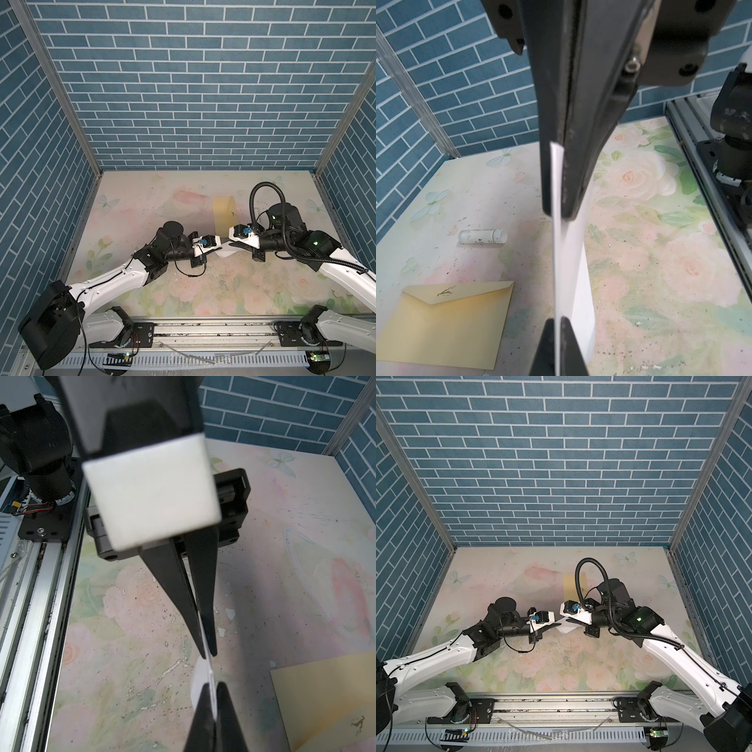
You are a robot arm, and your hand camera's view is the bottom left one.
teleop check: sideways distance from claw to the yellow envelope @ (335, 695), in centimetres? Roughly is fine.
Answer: 20 centimetres right.
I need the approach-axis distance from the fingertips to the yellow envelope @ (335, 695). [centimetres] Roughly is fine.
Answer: 16 centimetres.
